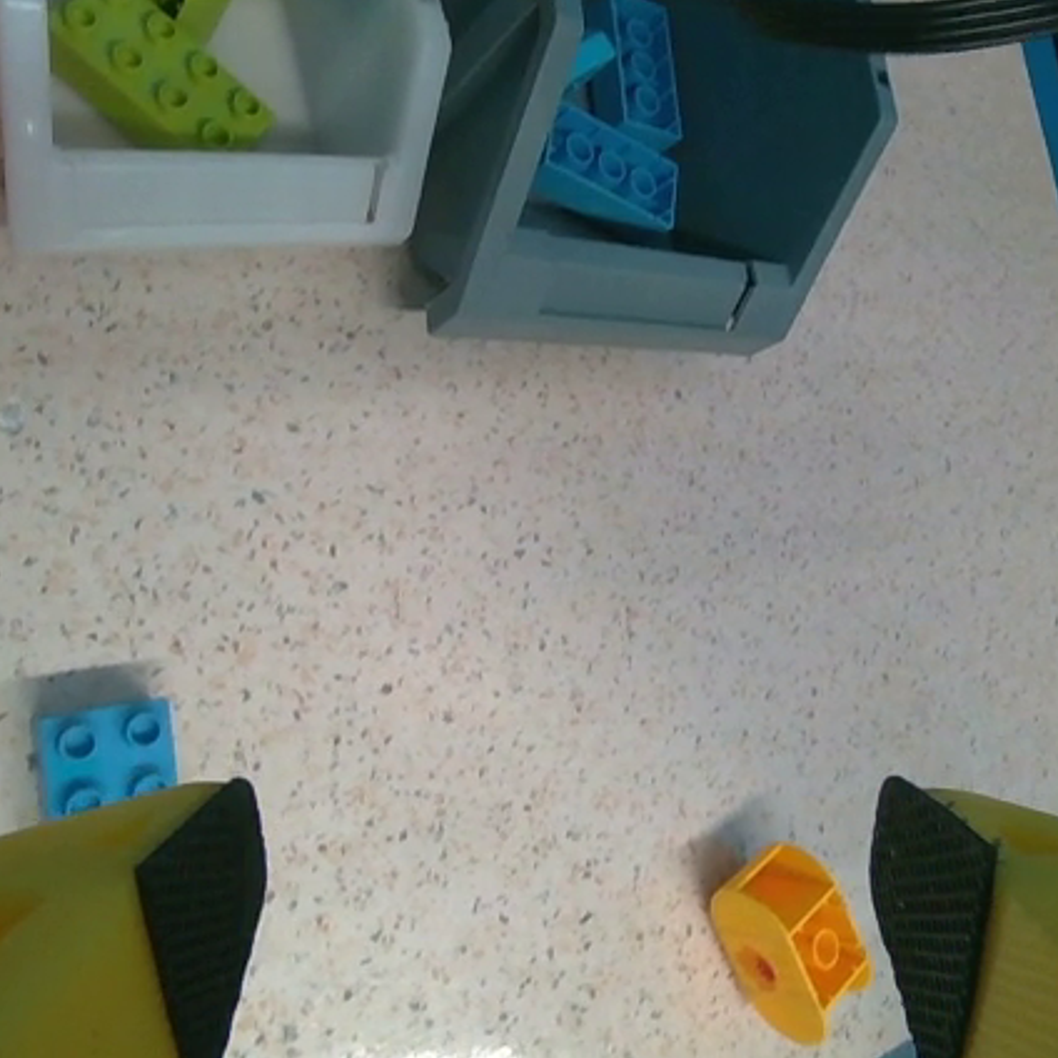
Is the part of the white bin at pixel x=208, y=195 lost if only the left half of the frame is kept?
[A] yes
[B] no
Answer: B
Which side of the white bin at pixel x=208, y=195 do I nudge, left or right, so it ends up farther from the middle of the image?
[A] left
[B] right
Answer: B
